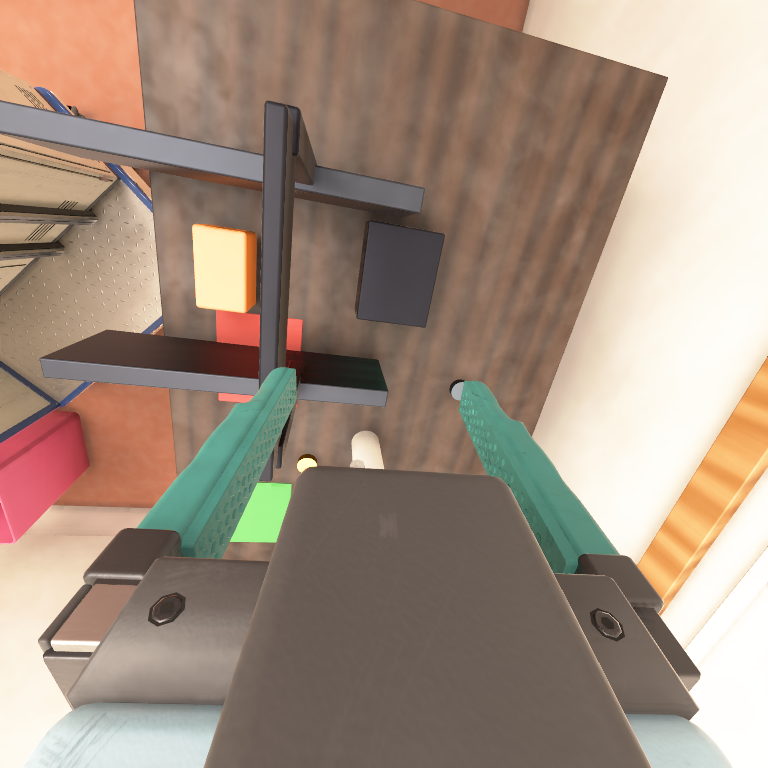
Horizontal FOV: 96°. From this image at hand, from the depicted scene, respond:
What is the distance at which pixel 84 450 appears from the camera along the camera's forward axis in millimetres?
1447

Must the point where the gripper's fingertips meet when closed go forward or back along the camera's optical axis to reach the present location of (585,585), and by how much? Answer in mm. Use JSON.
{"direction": "back", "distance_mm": 109}

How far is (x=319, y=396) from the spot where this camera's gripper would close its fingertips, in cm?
19.6

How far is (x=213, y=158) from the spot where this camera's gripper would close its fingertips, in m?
0.237

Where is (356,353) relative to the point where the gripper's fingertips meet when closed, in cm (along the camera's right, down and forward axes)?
(-3.4, -4.2, 27.5)

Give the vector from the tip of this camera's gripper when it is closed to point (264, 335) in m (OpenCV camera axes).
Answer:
(-0.061, -0.029, 0.013)

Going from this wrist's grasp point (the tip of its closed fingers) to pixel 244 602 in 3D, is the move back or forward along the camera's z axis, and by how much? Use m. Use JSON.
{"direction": "back", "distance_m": 0.116}

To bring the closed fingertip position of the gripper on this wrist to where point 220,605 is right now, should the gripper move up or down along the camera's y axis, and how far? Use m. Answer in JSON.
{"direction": "down", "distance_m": 0.030}

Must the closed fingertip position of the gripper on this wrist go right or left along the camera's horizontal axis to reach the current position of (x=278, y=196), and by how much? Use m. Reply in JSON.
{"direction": "left", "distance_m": 0.046}

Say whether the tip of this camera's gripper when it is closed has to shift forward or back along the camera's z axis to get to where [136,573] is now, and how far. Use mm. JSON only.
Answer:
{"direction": "back", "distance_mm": 106}

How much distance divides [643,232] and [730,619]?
56.6 centimetres

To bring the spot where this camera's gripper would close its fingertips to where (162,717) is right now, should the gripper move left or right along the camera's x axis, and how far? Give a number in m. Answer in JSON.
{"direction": "left", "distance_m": 0.023}

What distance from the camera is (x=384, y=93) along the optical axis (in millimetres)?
339

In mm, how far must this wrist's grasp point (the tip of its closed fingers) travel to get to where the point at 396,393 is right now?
307

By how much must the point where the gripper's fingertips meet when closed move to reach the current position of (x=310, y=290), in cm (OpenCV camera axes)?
(-8.5, -11.4, 23.7)

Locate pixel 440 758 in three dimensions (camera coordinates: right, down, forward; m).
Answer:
(0.004, 0.025, 0.023)

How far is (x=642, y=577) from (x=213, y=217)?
1.422 feet

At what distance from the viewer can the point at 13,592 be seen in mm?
1189

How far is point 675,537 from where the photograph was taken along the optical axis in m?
0.468

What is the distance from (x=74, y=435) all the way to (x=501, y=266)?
5.658 feet
